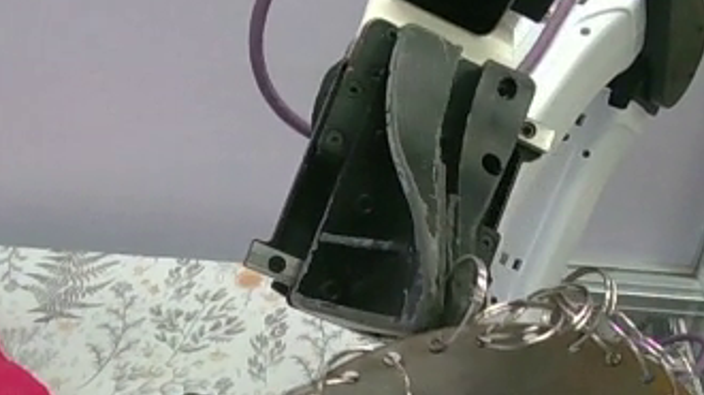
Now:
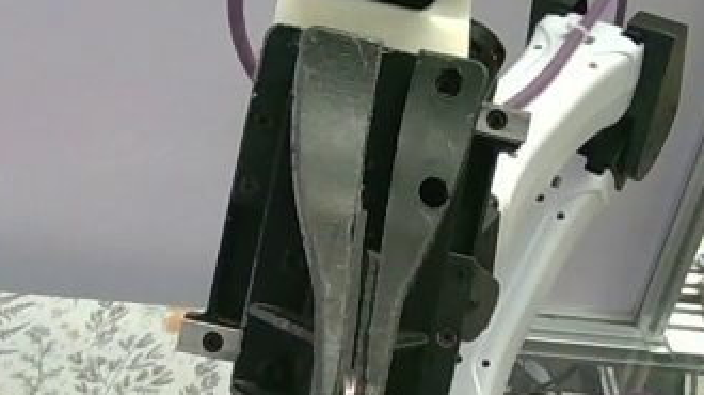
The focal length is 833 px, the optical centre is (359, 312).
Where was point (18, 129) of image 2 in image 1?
[100, 100]
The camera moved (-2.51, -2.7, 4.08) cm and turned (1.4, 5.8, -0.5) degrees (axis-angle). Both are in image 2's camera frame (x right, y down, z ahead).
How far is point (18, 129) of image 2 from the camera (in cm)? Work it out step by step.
Same point in image 1: (100, 100)
Lens distortion: small
With the camera's turn undone = (100, 100) rotated by (-1.4, -5.8, 0.5) degrees = (8, 111)
Shift in y = 111 − 129 = -18 px
Pixels from centre = 111 − 312 = -201 px
Depth = (focal length × move down − pixels from centre × move ahead) ÷ shift = (833 × (-2.7) − (-201) × 4.08) ÷ (-18) = (-2249.1 − (-820.08)) ÷ (-18) = -1429.02 ÷ (-18) = 79.4 cm
